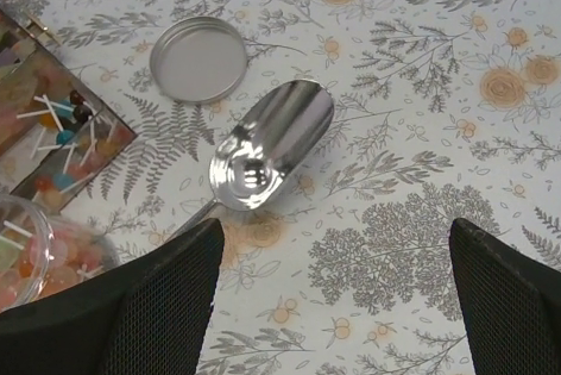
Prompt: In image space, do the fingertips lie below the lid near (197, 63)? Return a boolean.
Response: True.

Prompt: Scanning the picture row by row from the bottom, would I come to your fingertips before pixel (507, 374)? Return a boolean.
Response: False.

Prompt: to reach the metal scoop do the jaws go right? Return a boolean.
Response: False

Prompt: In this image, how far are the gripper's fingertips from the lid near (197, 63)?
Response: Roughly 323 millimeters.

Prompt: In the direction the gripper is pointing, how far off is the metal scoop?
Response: Estimated 151 millimeters.

